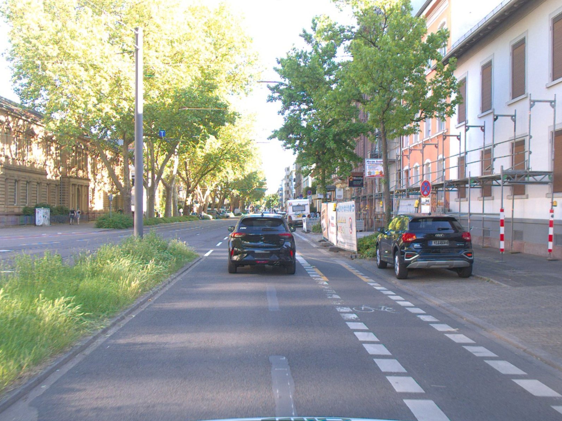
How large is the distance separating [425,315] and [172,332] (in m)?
3.97

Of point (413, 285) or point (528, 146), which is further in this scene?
point (528, 146)

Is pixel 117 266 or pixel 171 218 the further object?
pixel 171 218

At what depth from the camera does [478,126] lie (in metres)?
21.6

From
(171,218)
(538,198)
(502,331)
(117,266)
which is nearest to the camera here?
(502,331)

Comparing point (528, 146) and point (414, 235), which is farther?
point (528, 146)

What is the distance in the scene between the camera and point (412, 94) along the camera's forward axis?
21.2 metres

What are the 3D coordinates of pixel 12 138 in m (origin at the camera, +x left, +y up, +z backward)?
(25.51, 6.56, -53.58)

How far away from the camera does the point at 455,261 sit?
43.0 feet

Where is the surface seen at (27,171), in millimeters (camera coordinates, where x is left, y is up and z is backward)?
(25388, 3759, -56569)

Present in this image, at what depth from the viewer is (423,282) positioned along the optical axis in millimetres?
12914

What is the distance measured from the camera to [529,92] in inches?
737

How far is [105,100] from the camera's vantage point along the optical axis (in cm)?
4774

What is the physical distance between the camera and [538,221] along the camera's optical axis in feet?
59.1

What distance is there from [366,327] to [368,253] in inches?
472

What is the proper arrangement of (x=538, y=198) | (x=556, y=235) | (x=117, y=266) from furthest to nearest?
1. (x=538, y=198)
2. (x=556, y=235)
3. (x=117, y=266)

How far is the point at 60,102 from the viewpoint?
43170mm

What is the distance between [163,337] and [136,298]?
7.81 ft

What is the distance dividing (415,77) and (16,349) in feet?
52.4

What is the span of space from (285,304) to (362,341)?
2808mm

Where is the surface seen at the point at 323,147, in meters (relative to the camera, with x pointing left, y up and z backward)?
(-3.02, 4.28, -40.38)

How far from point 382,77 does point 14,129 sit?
1823 inches

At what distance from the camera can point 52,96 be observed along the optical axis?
4448 cm
